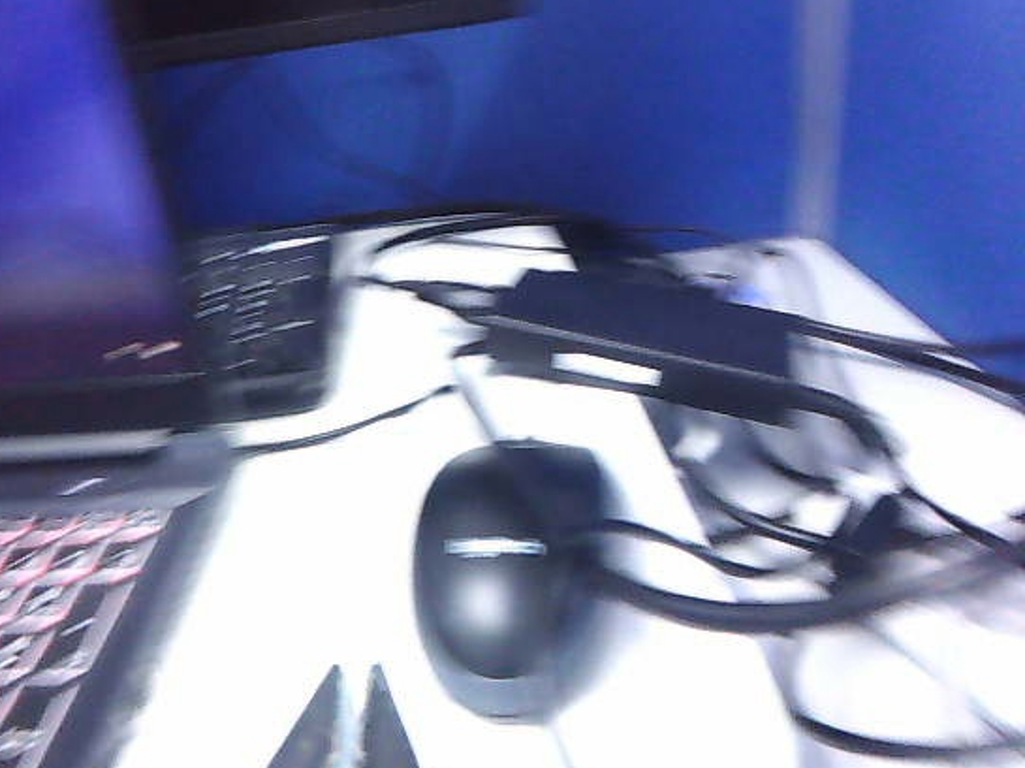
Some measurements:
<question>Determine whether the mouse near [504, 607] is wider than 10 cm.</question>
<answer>no</answer>
